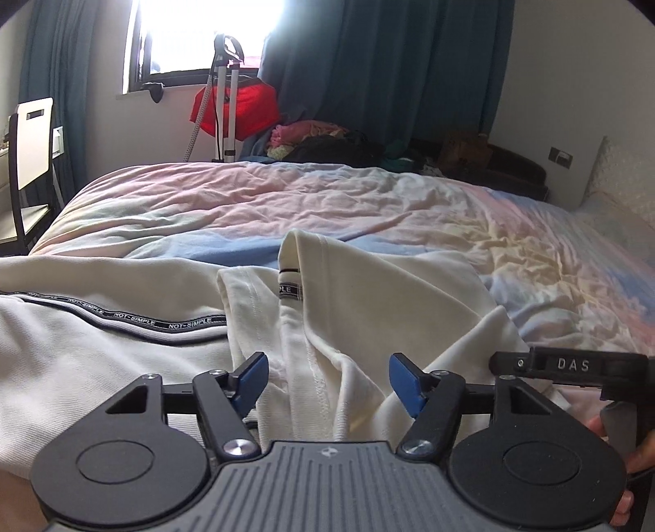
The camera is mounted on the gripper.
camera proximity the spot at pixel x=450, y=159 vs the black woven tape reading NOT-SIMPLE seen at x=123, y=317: The black woven tape reading NOT-SIMPLE seen at x=123, y=317.
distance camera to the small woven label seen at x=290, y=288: 27 centimetres.
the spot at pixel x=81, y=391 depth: 17 centimetres.
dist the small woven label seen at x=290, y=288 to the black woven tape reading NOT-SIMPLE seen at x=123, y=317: 16 centimetres.
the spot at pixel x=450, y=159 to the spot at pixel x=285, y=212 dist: 158 centimetres.
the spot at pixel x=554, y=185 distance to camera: 142 centimetres.
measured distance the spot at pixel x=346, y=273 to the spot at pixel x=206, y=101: 121 centimetres.
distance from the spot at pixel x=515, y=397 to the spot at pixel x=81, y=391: 28 centimetres.
